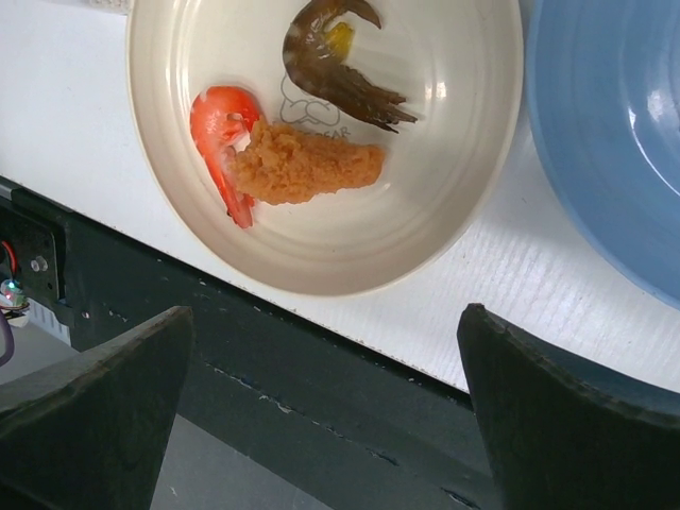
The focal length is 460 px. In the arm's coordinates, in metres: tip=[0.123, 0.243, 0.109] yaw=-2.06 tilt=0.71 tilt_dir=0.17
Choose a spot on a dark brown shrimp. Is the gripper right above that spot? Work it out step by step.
Dark brown shrimp: at (315, 48)
Spot straight below the gripper: (405, 246)
Error right in the picture ≈ -0.049 m
Error up in the picture ≈ 0.087 m
Picture right, in the arm's axes = (cos(yaw), sin(yaw)) = (cos(-2.06), sin(-2.06)) = (-0.470, -0.883)
Picture up, in the arm's axes = (-sin(yaw), cos(yaw)) = (0.883, -0.470)
Move = error right × picture right + error up × picture up = -0.049 × (-0.470, -0.883) + 0.087 × (0.883, -0.470) = (0.100, 0.002) m
Goal = tip + move = (0.123, 0.243) + (0.100, 0.002) = (0.223, 0.245) m
Length of the move = √(0.100² + 0.002²) = 0.100 m
Lined up (within 0.02 m)? 0.100 ≥ 0.02, so no
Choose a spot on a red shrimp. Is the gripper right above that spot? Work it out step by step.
Red shrimp: at (224, 116)
Spot straight below the gripper: (405, 246)
Error right in the picture ≈ -0.104 m
Error up in the picture ≈ 0.057 m
Picture right, in the arm's axes = (cos(yaw), sin(yaw)) = (cos(-2.06), sin(-2.06)) = (-0.470, -0.883)
Picture up, in the arm's axes = (-sin(yaw), cos(yaw)) = (0.883, -0.470)
Move = error right × picture right + error up × picture up = -0.104 × (-0.470, -0.883) + 0.057 × (0.883, -0.470) = (0.099, 0.065) m
Goal = tip + move = (0.123, 0.243) + (0.099, 0.065) = (0.222, 0.308) m
Length of the move = √(0.099² + 0.065²) = 0.118 m
Lined up (within 0.02 m)? 0.118 ≥ 0.02, so no
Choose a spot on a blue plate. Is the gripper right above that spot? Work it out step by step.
Blue plate: at (668, 196)
Spot straight below the gripper: (405, 246)
Error right in the picture ≈ 0.098 m
Error up in the picture ≈ 0.032 m
Picture right, in the arm's axes = (cos(yaw), sin(yaw)) = (cos(-2.06), sin(-2.06)) = (-0.470, -0.883)
Picture up, in the arm's axes = (-sin(yaw), cos(yaw)) = (0.883, -0.470)
Move = error right × picture right + error up × picture up = 0.098 × (-0.470, -0.883) + 0.032 × (0.883, -0.470) = (-0.018, -0.102) m
Goal = tip + move = (0.123, 0.243) + (-0.018, -0.102) = (0.105, 0.141) m
Length of the move = √((-0.018)² + (-0.102)²) = 0.104 m
Lined up (within 0.02 m)? 0.104 ≥ 0.02, so no
